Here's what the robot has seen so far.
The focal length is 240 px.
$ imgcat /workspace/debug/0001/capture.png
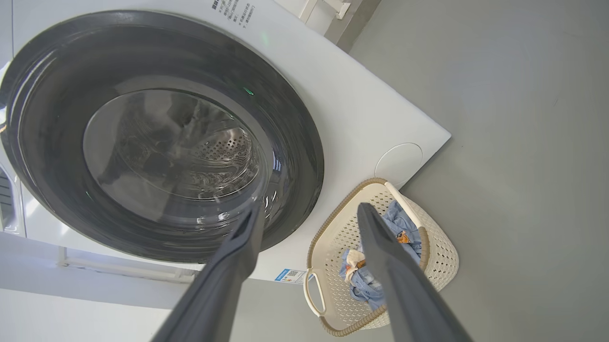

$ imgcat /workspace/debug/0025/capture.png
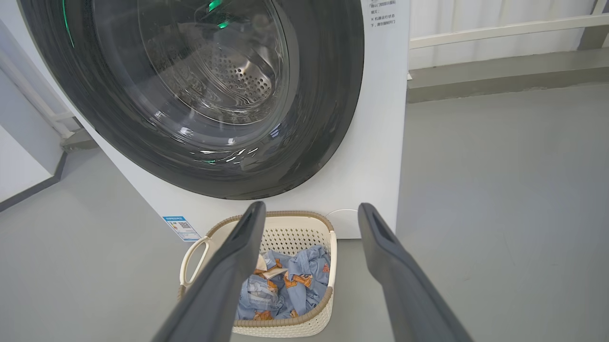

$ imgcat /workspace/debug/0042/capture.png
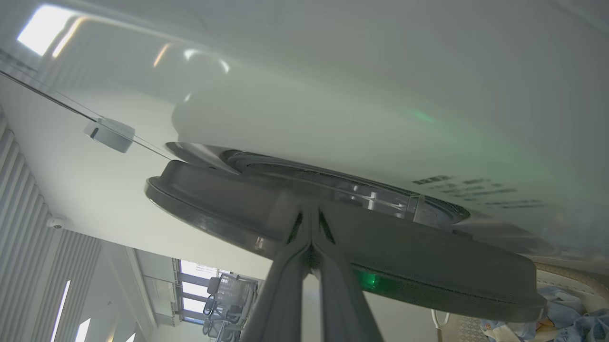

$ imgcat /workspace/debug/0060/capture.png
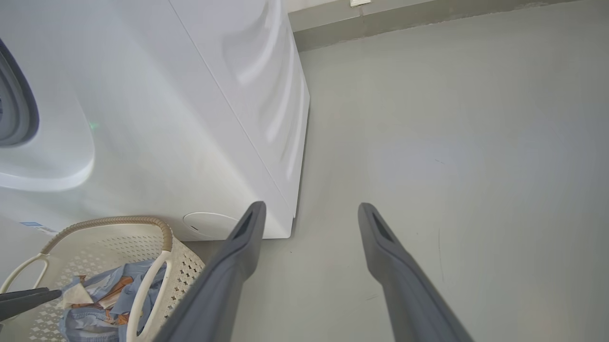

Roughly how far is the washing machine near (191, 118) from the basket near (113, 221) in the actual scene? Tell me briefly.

roughly 30.9 centimeters

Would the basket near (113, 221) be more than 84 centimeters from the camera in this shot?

nope

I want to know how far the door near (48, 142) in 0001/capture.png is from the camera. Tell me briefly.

Roughly 31.6 centimeters.

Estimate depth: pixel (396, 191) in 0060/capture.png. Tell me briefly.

42.5 centimeters.

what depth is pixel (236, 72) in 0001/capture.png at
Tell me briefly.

Roughly 30.4 centimeters.

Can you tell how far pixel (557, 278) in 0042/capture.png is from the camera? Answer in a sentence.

The depth is 35.5 centimeters.

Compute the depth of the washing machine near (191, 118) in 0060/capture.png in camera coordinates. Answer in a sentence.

It's 20.7 centimeters away.

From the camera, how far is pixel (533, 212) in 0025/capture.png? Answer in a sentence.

It's roughly 53.9 centimeters from the lens.

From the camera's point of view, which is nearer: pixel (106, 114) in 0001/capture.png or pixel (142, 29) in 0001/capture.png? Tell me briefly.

Pixel (142, 29) in 0001/capture.png, it seems.

